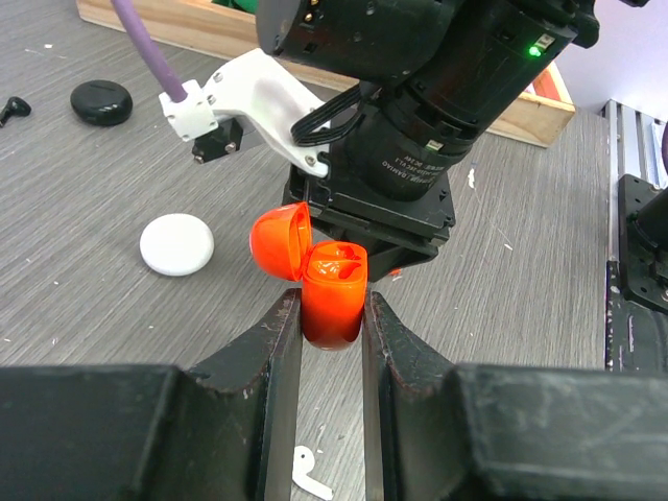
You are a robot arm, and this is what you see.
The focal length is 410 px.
In this image, the depth of the spot at 19,355 is roughly 23.3 cm.
Judging by eye, the spot at 165,313 is 26.7 cm from the camera.
The spot at 357,75 lies at roughly 15.2 cm from the camera.
Between the spot at 331,409 and the spot at 643,139, the one more in the foreground is the spot at 331,409.
From the viewpoint of this photo, the spot at 43,338 is 24.1 cm away.
